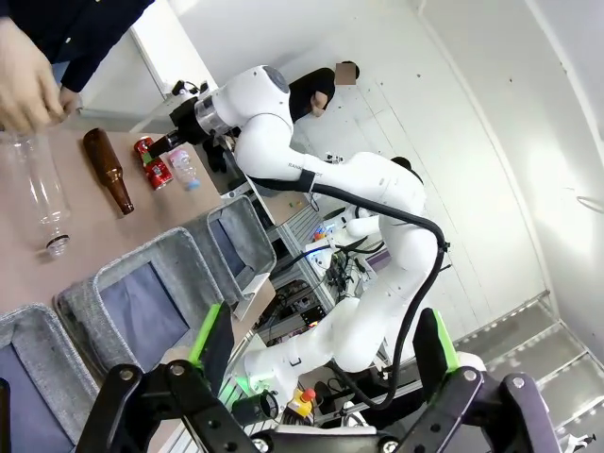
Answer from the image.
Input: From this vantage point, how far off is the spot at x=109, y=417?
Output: 0.2 ft
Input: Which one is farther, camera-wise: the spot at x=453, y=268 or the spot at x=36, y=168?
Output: the spot at x=453, y=268
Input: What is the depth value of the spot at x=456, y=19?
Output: 7.9 ft
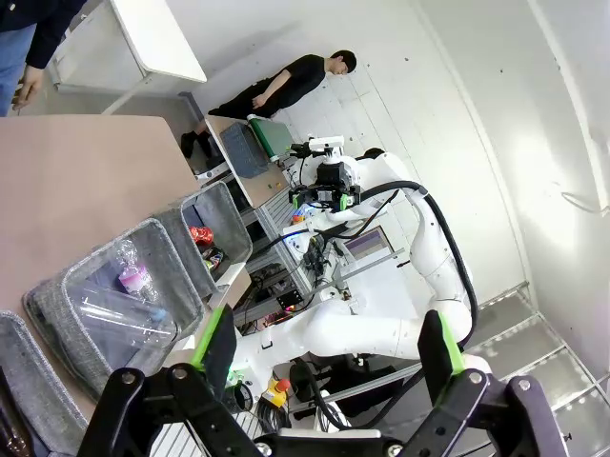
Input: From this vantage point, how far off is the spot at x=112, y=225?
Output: 2.0 ft
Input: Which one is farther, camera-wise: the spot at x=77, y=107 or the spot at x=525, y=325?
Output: the spot at x=525, y=325
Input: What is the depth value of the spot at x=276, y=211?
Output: 6.8 ft
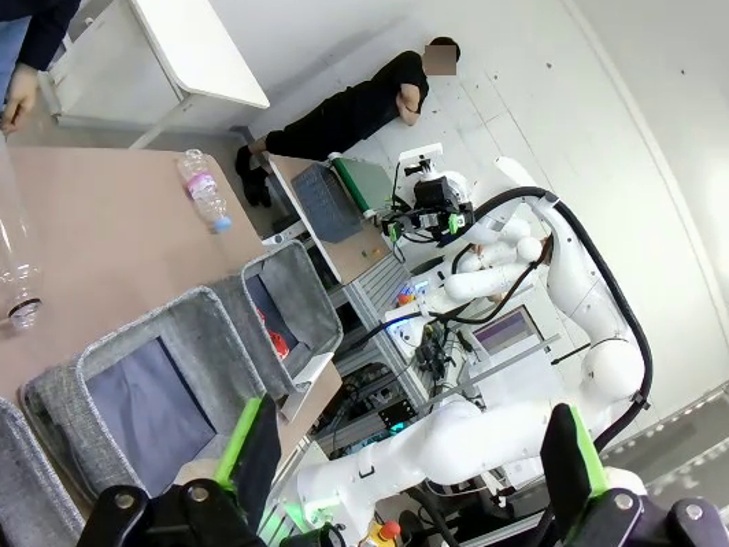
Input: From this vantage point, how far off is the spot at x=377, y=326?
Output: 6.2 ft
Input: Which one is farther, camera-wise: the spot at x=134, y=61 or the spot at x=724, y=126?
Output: the spot at x=724, y=126
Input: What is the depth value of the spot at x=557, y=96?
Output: 9.8 ft
